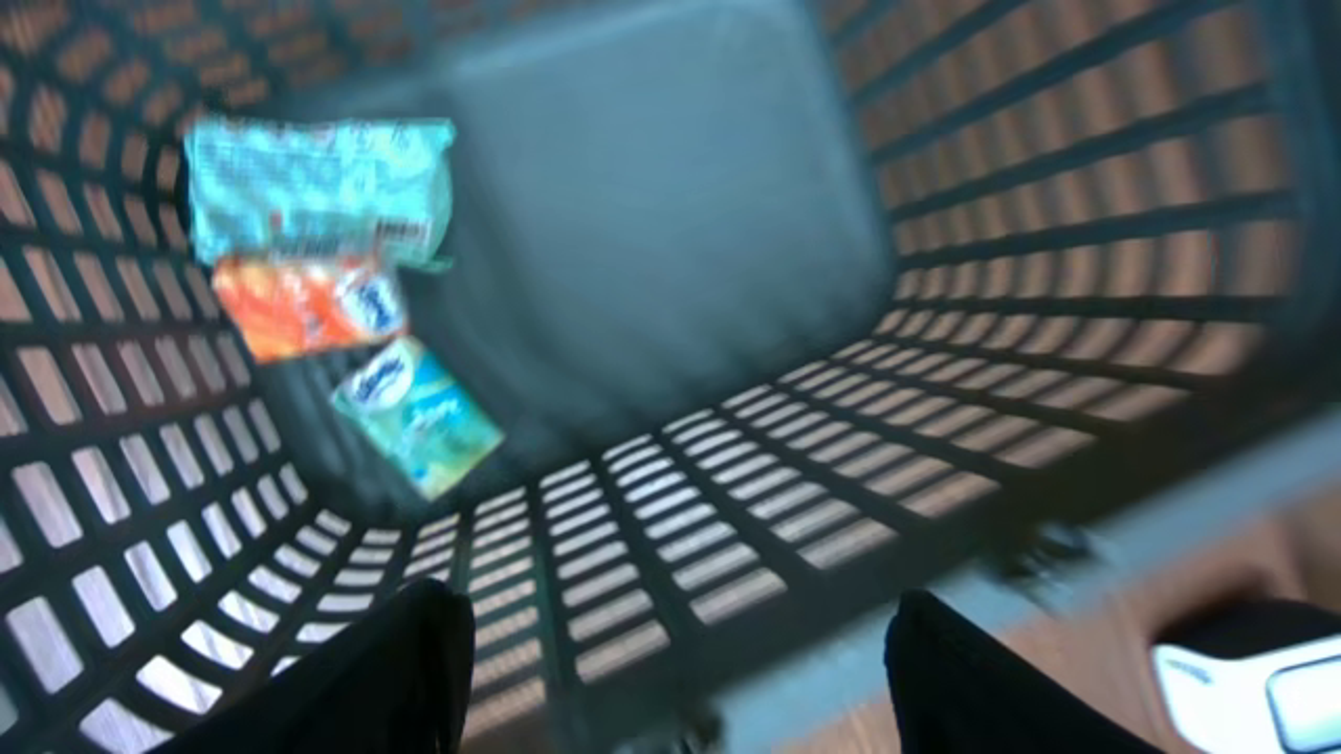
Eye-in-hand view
Measured across, the pale green packet at (403, 398) comes to 5.0 cm.
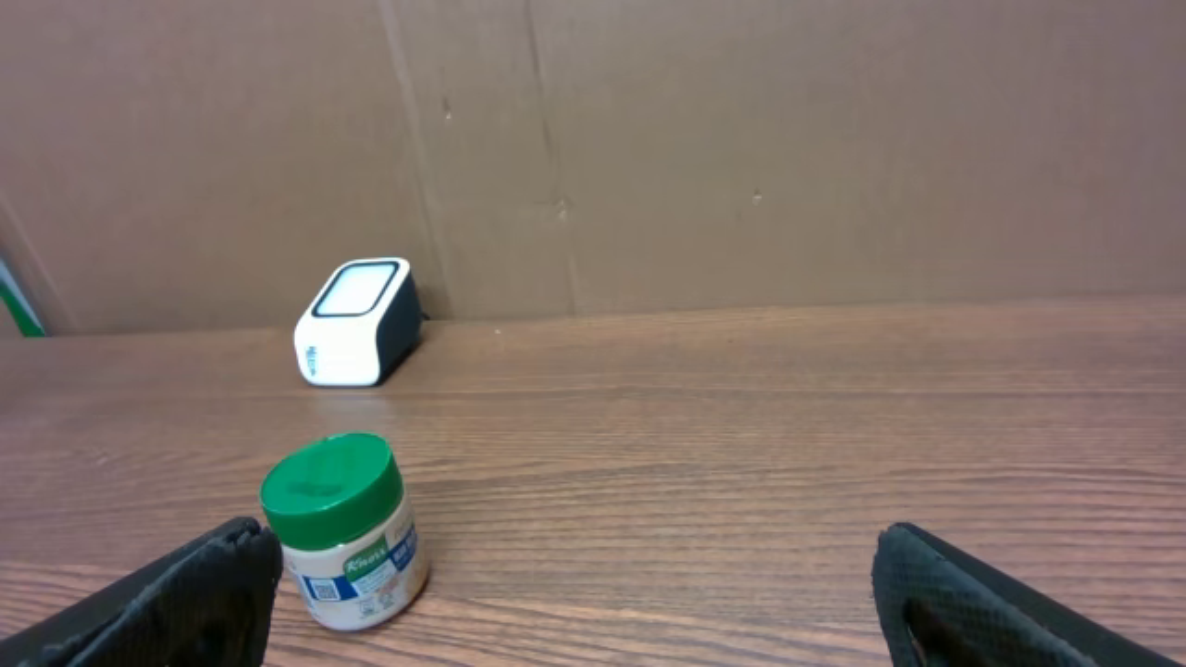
Measured across, the white barcode scanner comes to 11.5 cm.
